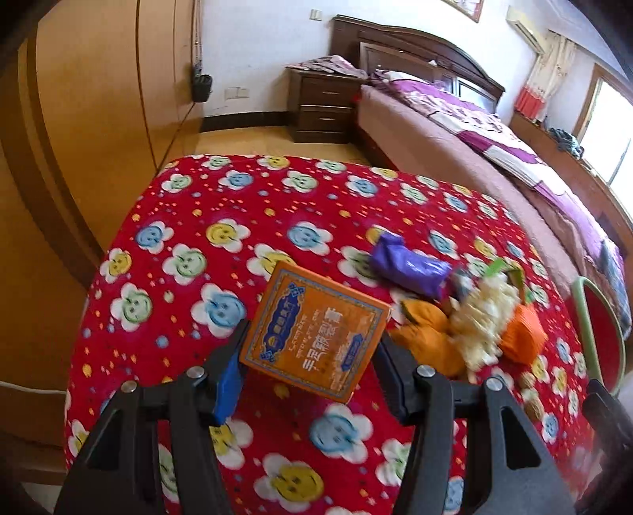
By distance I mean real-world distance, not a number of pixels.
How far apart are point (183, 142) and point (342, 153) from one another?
0.99 metres

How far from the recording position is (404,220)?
0.25 meters

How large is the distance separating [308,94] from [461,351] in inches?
62.15

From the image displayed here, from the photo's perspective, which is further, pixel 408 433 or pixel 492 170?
pixel 492 170

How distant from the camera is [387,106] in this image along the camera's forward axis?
1.11m

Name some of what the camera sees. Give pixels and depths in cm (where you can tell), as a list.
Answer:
- red flowered cloth [222,190]: 24.4 cm
- flat orange box [317,333]: 8.6 cm
- purple wrapper [408,266]: 18.3 cm
- orange folded sheet [522,333]

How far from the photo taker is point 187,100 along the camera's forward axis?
2.940ft

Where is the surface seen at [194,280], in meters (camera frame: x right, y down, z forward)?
(-0.092, 0.014, 0.172)

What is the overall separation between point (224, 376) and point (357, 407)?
9.8 cm

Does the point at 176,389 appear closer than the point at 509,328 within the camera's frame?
Yes

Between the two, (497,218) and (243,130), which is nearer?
(497,218)

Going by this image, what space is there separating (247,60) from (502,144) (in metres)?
1.74

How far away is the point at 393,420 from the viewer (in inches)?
5.01

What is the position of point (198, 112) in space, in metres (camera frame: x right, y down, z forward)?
(-0.724, -0.937, 1.188)

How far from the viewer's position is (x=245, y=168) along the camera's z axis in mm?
274

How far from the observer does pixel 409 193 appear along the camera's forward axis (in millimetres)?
287

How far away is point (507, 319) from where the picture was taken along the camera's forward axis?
0.427ft

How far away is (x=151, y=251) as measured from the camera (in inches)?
7.14
